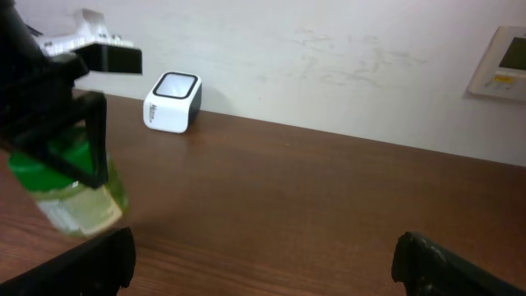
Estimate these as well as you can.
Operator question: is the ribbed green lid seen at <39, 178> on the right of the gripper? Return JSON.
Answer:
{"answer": false}
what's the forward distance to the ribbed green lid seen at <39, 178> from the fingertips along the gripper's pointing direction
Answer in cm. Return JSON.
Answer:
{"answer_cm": 11.3}
